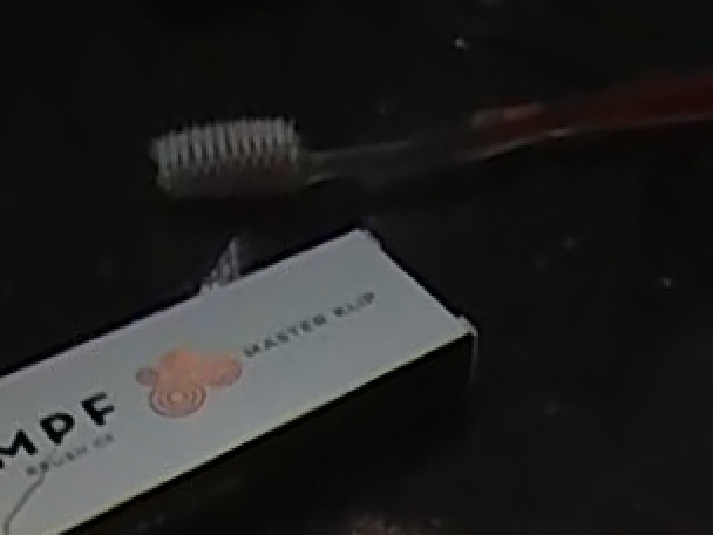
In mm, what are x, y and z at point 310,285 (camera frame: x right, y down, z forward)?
(-10, 4, 287)

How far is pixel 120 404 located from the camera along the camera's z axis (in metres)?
0.260

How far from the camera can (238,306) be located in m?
0.282

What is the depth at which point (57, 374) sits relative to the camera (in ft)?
0.875

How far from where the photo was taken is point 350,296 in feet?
0.933

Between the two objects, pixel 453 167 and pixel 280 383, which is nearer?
pixel 280 383

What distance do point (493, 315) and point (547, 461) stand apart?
1.82 inches

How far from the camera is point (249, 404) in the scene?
261 millimetres

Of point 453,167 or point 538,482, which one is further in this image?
point 453,167

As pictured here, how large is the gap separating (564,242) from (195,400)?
4.11 inches

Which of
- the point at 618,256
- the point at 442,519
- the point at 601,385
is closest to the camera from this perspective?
the point at 442,519

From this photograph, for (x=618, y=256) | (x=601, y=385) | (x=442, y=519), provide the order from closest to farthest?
1. (x=442, y=519)
2. (x=601, y=385)
3. (x=618, y=256)

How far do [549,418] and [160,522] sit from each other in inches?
3.27

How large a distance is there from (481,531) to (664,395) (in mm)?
54

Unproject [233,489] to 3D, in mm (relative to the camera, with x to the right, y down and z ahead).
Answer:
(-23, 42, 254)

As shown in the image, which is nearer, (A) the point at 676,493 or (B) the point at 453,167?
(A) the point at 676,493

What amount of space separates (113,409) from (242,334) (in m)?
0.031

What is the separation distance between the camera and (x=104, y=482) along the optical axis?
24.3 cm

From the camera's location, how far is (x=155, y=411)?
259 mm

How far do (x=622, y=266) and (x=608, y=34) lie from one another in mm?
388

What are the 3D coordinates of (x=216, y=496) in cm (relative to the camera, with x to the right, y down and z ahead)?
(-2.6, 4.3, 25.3)

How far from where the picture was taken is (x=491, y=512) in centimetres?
26.0

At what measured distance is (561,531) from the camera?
0.849 ft
